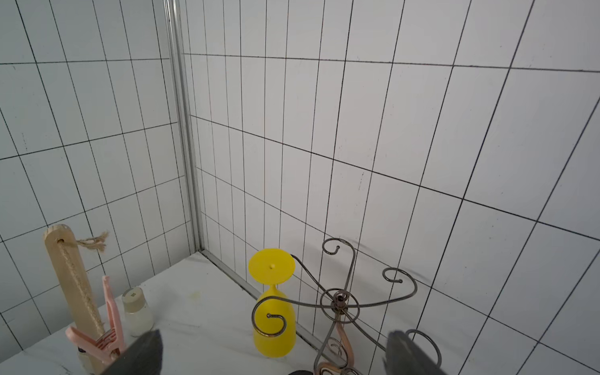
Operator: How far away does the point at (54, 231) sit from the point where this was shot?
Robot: About 264 millimeters.
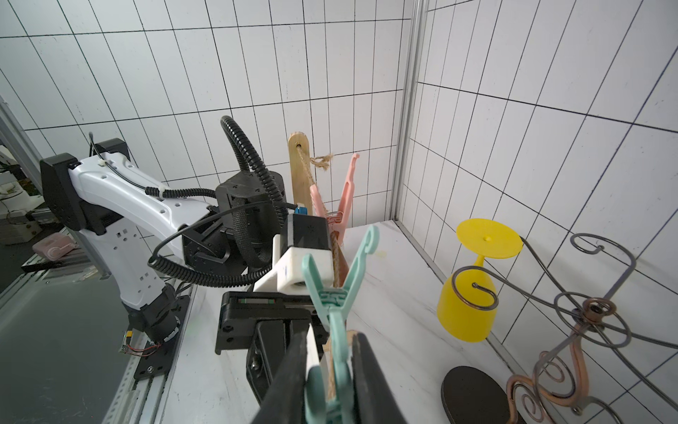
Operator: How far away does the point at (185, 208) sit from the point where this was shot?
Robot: About 318 millimeters.
